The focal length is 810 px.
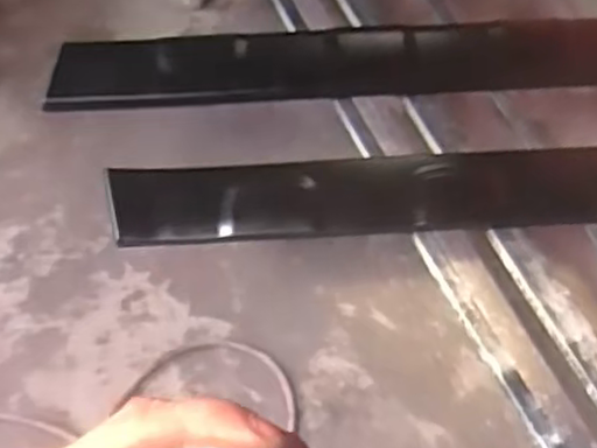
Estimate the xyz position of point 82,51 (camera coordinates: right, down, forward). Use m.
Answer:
(-0.336, -0.268, 1.285)

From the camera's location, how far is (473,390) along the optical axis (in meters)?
1.37

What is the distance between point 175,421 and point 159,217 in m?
0.91

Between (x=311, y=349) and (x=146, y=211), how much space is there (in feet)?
1.41

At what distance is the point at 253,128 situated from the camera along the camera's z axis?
1.57 meters

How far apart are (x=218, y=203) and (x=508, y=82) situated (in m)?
0.51

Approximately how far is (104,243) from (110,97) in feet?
1.19

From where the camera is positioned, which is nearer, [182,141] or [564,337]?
[564,337]

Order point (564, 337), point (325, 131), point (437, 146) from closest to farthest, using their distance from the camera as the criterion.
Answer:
point (564, 337)
point (437, 146)
point (325, 131)

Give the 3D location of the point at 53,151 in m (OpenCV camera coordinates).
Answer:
(-0.481, -0.143, 1.621)

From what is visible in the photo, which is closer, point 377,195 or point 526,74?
point 377,195

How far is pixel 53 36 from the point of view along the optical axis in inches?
74.97

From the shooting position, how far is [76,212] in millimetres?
1536

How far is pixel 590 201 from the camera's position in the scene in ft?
3.77

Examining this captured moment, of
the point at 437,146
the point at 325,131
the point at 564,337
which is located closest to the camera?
the point at 564,337

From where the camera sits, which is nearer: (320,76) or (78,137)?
(320,76)

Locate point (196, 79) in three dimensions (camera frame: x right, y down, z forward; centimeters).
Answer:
(-16.0, -22.7, 128.6)

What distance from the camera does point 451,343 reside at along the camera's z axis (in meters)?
1.40

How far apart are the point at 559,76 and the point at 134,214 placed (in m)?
0.70

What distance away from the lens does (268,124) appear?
5.155 feet

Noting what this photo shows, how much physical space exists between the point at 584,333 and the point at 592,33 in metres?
0.51

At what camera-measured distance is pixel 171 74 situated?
1288 mm

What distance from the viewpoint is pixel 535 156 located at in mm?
1166
